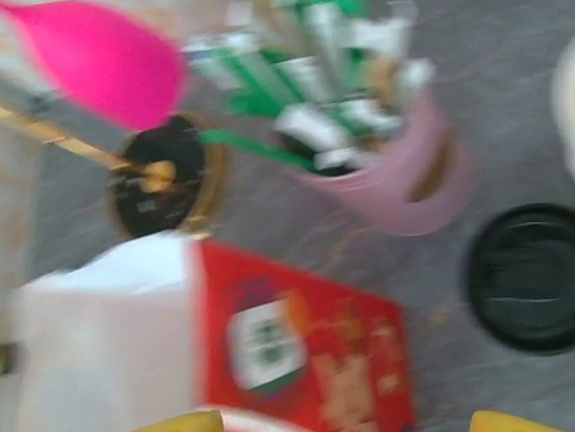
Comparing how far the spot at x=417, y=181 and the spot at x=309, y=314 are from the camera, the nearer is the spot at x=309, y=314.
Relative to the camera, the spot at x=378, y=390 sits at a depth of 0.357 meters.
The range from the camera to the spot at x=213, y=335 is 0.222 meters.
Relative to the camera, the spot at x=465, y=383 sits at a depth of 0.404 meters.
